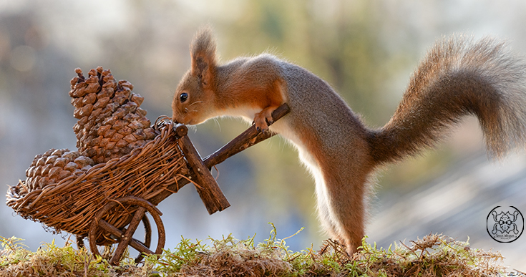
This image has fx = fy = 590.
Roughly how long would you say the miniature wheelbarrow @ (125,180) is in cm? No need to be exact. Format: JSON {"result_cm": 26}
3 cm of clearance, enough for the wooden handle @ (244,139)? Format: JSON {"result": true}
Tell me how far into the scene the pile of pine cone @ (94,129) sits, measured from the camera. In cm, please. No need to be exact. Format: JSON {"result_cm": 54}
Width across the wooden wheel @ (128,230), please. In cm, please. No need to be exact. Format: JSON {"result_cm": 7}
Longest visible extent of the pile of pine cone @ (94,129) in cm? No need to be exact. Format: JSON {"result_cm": 14}
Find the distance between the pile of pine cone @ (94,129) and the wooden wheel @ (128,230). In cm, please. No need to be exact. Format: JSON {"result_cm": 10}
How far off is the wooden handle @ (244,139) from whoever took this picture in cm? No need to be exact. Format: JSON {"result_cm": 57}
